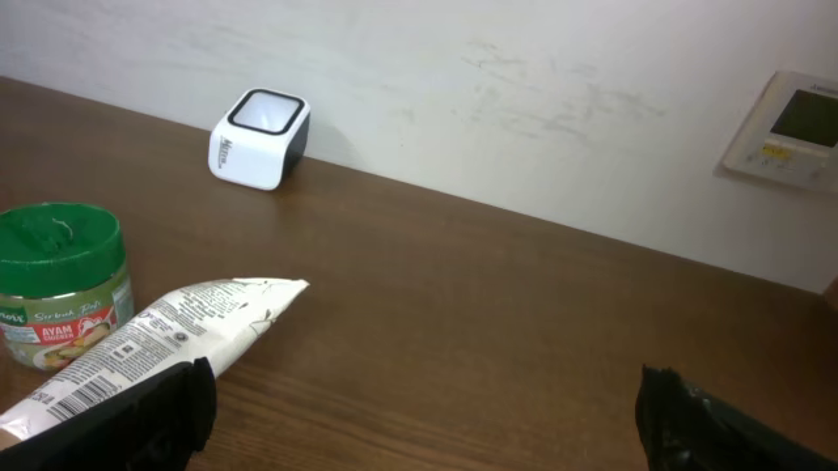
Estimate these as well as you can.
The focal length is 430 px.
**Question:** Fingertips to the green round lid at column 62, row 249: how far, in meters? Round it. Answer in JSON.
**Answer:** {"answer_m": 0.24}

